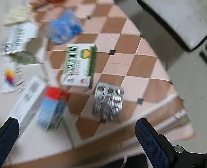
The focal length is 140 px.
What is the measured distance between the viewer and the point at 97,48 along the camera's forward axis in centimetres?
30.8

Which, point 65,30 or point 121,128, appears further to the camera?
point 65,30

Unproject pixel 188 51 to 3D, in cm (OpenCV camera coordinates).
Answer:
(42.8, -14.8, 58.5)

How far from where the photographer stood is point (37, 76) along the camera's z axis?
1.069ft

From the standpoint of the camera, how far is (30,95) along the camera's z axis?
0.987ft

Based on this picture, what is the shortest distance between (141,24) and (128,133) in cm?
105.6

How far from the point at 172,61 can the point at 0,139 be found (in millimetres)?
1108

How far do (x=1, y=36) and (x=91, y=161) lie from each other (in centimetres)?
50.8

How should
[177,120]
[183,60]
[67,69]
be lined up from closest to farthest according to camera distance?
1. [177,120]
2. [67,69]
3. [183,60]

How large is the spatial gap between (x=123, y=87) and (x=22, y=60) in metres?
0.251

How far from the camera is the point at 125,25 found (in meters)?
0.306

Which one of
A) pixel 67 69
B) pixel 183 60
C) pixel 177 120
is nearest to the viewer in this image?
pixel 177 120

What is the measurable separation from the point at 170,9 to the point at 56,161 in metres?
0.812

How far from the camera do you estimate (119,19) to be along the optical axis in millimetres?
312

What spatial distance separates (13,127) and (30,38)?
0.244 metres

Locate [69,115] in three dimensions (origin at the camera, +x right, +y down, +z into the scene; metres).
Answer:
(-0.072, 0.068, 0.291)

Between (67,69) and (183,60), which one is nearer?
(67,69)

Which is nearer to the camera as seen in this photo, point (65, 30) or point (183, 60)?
point (65, 30)

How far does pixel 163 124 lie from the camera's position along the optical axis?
0.827 feet

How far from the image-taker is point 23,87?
1.080 feet

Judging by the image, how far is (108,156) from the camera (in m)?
0.259

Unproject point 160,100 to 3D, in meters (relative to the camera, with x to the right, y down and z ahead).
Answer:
(0.114, 0.033, 0.262)

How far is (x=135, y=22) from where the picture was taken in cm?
110.8
